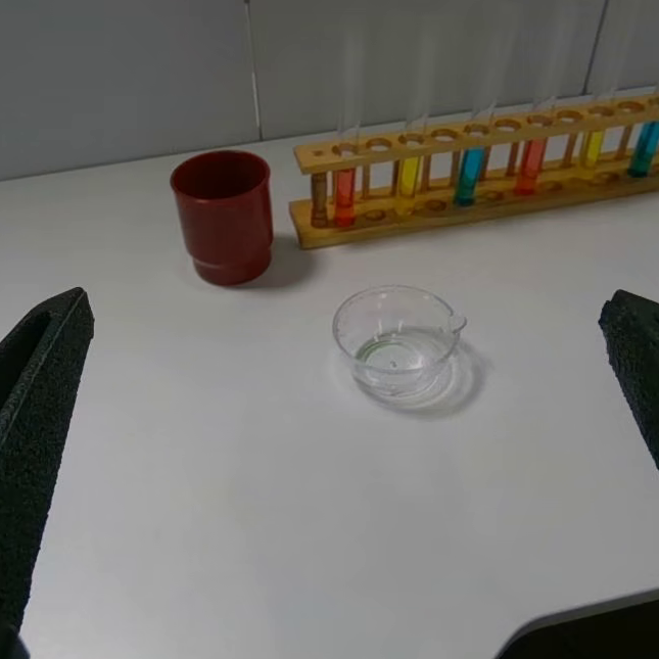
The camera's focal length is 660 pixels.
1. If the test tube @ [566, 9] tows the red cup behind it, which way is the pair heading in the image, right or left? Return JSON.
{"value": "right"}
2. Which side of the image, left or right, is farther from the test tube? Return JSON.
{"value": "left"}
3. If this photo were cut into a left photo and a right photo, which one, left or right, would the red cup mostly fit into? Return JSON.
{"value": "left"}
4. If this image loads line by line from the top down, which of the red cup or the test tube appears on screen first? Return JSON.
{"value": "the test tube"}
